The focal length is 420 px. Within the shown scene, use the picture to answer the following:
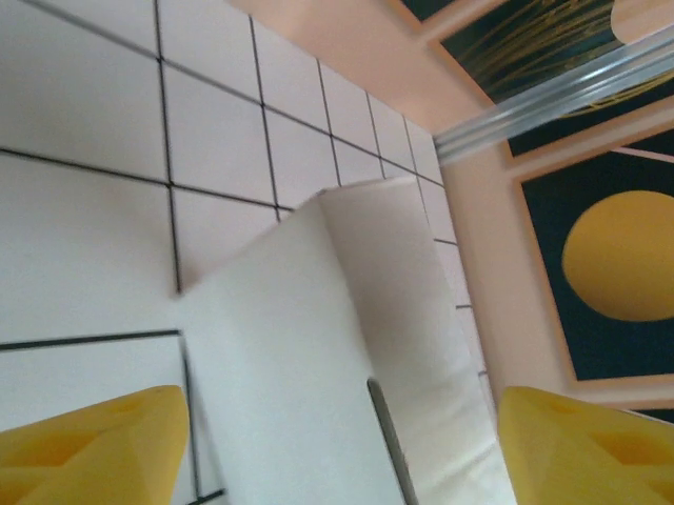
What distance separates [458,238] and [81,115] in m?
0.573

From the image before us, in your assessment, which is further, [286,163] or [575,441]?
[286,163]

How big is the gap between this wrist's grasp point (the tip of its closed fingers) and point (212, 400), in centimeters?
18.3

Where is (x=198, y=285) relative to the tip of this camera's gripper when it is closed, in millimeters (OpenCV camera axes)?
(-80, -16, 146)

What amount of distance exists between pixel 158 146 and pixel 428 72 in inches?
15.25

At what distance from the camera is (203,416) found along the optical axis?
0.850ft

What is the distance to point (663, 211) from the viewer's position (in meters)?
0.547

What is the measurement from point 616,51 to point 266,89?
48.9 centimetres

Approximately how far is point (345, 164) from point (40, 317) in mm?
333

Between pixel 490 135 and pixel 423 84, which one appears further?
pixel 490 135

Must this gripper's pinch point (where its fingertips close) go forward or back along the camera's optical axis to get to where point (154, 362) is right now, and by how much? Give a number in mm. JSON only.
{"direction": "forward", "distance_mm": 151}

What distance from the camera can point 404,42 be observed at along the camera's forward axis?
0.478 meters

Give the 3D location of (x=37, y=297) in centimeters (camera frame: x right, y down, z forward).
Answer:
(-14.9, 2.1, 20.7)

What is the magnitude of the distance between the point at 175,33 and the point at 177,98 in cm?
5.9

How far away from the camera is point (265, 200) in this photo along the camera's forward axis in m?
0.353

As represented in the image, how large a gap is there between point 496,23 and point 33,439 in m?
0.551

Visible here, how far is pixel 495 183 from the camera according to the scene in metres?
0.682

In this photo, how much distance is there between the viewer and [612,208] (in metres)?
0.582

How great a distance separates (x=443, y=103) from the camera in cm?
62.1

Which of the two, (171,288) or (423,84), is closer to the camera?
(171,288)

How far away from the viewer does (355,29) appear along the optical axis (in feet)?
1.457

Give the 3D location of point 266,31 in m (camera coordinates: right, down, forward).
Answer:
(-0.068, -0.225, 0.416)

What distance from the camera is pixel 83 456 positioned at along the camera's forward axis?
63mm

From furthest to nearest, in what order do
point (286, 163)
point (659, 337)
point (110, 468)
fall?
1. point (659, 337)
2. point (286, 163)
3. point (110, 468)

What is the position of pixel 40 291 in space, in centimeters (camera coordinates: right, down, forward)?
(-14.9, 1.9, 20.9)

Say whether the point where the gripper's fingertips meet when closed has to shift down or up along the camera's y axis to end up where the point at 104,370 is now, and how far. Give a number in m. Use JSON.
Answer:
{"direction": "down", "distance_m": 0.028}

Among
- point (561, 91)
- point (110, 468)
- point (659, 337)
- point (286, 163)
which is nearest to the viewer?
point (110, 468)
